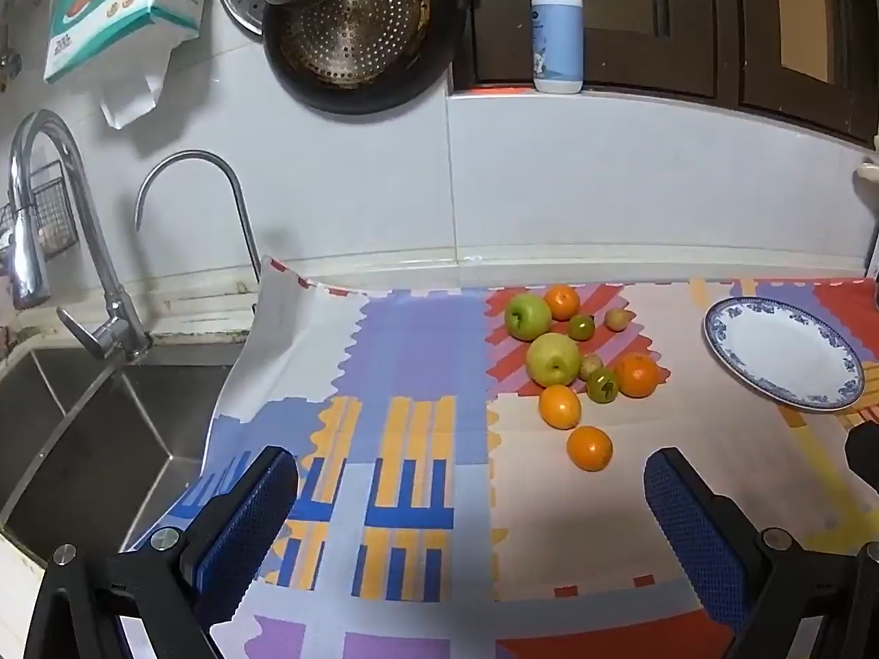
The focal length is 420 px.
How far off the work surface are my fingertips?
15.1 cm
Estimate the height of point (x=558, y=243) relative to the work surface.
6.1 cm
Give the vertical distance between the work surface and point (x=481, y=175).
15.1 cm
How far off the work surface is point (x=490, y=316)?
0.0 cm
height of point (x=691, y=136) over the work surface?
20.9 cm
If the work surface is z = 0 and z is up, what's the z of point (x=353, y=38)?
32.3 cm
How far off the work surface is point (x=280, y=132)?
23.1 cm
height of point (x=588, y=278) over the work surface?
2.1 cm
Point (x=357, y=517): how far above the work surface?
0.0 cm
